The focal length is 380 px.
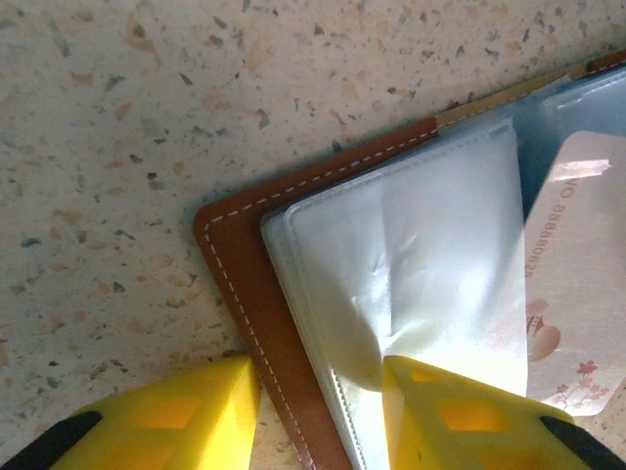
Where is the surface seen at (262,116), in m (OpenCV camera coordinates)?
(-0.010, -0.024, 0.076)

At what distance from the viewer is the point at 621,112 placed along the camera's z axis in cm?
9.0

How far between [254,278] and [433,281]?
0.040 metres

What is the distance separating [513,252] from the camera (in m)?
0.091

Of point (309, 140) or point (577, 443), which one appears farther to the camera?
point (309, 140)

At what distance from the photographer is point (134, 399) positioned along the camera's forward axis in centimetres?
6.8

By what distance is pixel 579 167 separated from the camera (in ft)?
0.287

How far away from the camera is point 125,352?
0.081 meters

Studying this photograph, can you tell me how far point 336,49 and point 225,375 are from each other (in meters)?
0.070

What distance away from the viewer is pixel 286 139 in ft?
0.259

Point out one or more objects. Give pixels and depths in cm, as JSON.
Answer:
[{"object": "bench", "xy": [147, 108], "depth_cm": 6.9}, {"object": "card holder", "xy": [245, 284], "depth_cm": 8.0}]

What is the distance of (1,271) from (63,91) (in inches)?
1.35

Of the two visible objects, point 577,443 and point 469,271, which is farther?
point 469,271

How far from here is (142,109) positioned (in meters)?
0.068

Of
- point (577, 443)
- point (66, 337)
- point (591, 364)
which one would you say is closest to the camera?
point (577, 443)

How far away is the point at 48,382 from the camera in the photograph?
0.253ft

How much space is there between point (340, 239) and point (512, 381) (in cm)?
7.3

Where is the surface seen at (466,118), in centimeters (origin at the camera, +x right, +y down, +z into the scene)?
(3.6, -2.7, 8.9)
